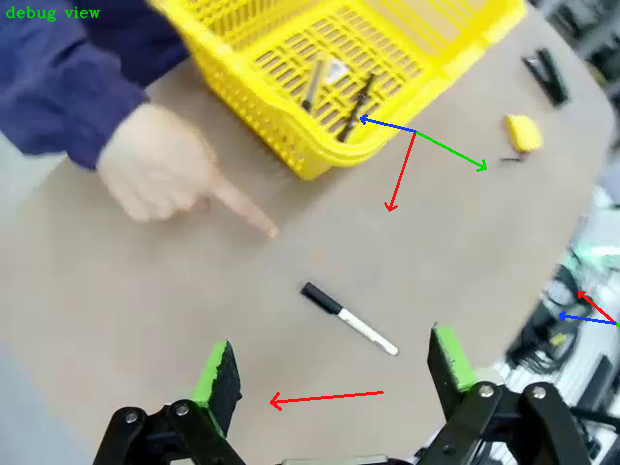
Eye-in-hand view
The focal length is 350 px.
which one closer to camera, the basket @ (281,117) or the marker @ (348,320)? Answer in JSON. {"answer": "basket"}
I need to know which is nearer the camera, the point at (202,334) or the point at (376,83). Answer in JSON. {"answer": "point at (202,334)"}
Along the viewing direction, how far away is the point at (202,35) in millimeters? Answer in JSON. {"answer_mm": 221}
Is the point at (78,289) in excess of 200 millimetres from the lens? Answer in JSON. {"answer": true}
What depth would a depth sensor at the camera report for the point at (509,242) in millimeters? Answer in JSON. {"answer_mm": 462}
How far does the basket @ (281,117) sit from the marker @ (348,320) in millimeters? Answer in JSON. {"answer_mm": 250}
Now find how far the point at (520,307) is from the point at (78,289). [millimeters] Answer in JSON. {"answer_mm": 601}
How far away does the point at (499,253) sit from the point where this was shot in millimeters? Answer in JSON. {"answer_mm": 456}
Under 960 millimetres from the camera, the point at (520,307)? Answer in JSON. {"answer": true}
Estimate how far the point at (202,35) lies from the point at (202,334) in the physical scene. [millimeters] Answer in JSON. {"answer_mm": 303}
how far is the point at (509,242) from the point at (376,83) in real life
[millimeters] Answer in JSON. {"answer_mm": 300}
